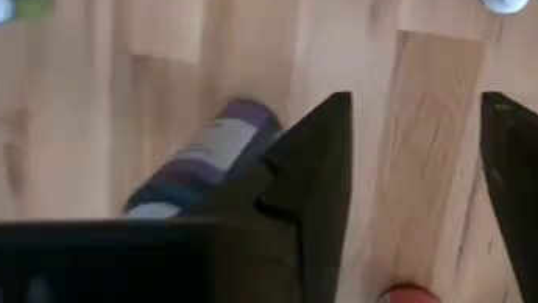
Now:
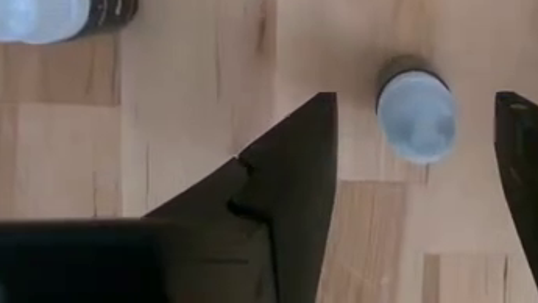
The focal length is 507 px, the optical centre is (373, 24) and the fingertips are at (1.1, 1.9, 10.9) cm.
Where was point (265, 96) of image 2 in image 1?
out of view
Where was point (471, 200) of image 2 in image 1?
[527, 56]
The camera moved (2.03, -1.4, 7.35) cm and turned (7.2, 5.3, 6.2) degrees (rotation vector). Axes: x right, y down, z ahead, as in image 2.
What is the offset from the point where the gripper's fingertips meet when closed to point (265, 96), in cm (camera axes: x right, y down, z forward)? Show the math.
Match in image 1: out of view, so can't triangulate
Depth by eye ≈ 14.1 cm
Right of the camera = (x − centre x) × depth ÷ focal length = (265 − 373) × 14.1 ÷ 507 = -3.0 cm
Down from the camera = (y − centre y) × depth ÷ focal length = (96 − 24) × 14.1 ÷ 507 = 2.0 cm
From the fingertips = (right, down, depth) − fingertips = (-3.0, 2.0, 14.1) − (1.1, 1.9, 10.9) = (-4.1, 0.1, 3.2) cm
Between the fingers? no
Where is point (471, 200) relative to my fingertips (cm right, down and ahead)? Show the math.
Match in image 1: (527, 56)
Lens distortion: small
With the camera's turn undone = (527, 56) rotated by (-7.2, -5.3, -6.2) degrees = (485, 105)
Shift in y = 105 − 200 = -95 px
Pixels from centre = 105 − 24 = 81 px
Depth = (focal length × move down − pixels from centre × move ahead) ÷ shift = (507 × (-1.4) − 81 × 7.35) ÷ (-95) = (-709.8 − 595.35) ÷ (-95) = -1305.15 ÷ (-95) = 13.7 cm
Right of the camera = (x − centre x) × depth ÷ focal length = (471 − 373) × 13.7 ÷ 507 = 2.6 cm
Down from the camera = (y − centre y) × depth ÷ focal length = (200 − 24) × 13.7 ÷ 507 = 4.8 cm
From the fingertips = (right, down, depth) − fingertips = (2.6, 4.8, 13.7) − (1.1, 1.9, 10.9) = (1.5, 2.9, 2.8) cm
Between the fingers? no
